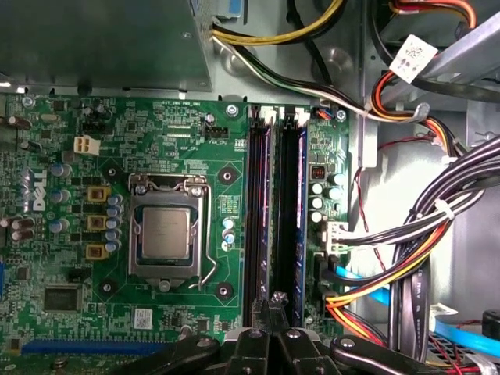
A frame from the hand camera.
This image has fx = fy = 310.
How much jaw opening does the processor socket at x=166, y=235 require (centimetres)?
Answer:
about 3.0 centimetres
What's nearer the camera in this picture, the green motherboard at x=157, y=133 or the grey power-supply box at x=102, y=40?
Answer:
the grey power-supply box
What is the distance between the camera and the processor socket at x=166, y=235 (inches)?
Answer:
about 7.7 inches
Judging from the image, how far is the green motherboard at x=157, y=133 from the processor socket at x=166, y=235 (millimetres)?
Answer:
about 67 millimetres
